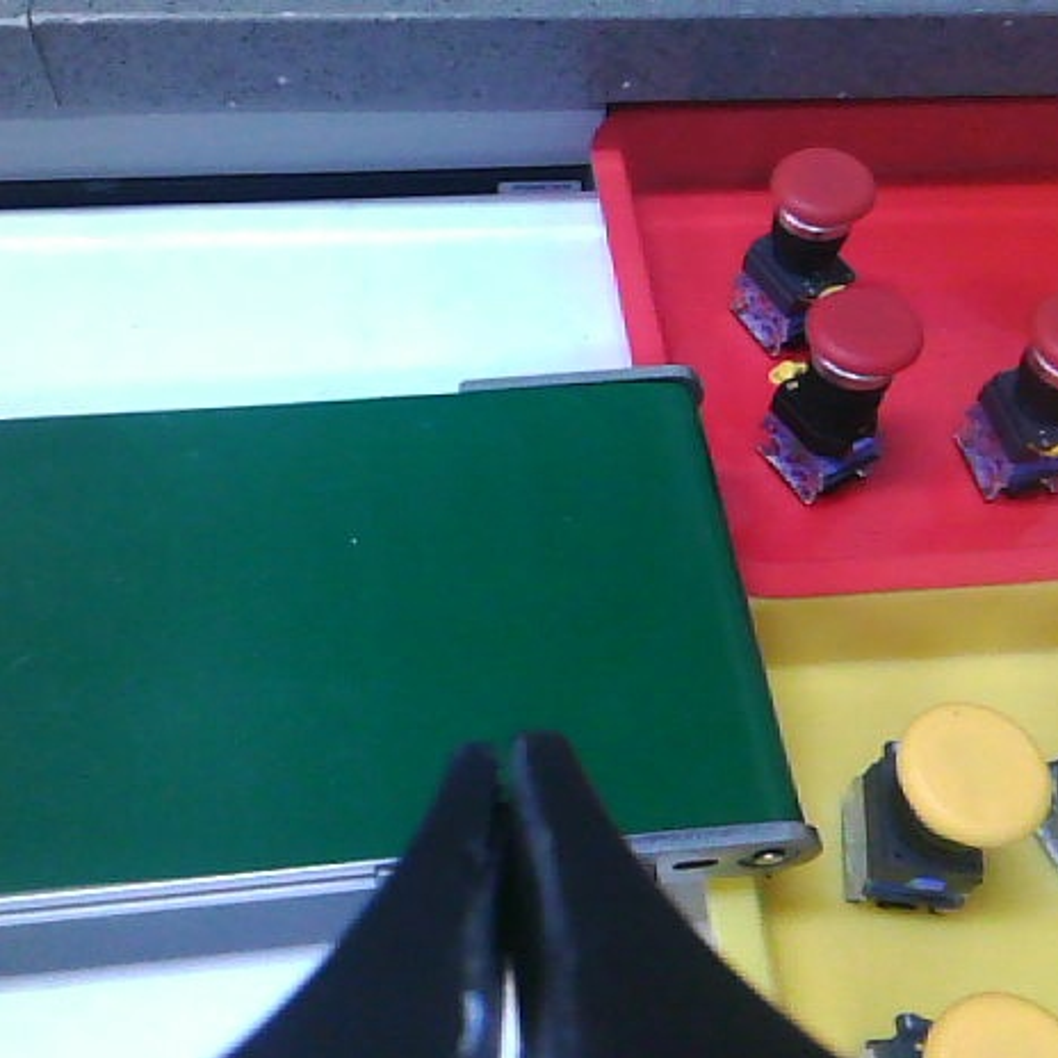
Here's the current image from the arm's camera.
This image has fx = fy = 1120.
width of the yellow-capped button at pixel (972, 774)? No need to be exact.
0.04 m.
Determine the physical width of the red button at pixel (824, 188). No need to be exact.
0.04 m.
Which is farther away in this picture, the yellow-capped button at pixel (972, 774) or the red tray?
The red tray.
